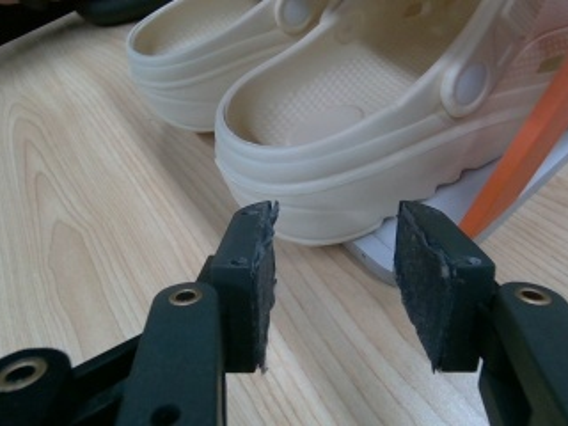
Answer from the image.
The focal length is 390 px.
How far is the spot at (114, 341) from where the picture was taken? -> Estimated at 18.9 cm.
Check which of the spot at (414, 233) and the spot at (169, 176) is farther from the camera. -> The spot at (169, 176) is the farther one.
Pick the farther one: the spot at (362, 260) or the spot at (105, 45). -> The farther one is the spot at (105, 45).
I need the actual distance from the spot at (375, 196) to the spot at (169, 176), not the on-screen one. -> Roughly 14.6 cm in a straight line.
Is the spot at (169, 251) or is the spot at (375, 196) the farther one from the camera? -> The spot at (169, 251), by depth.
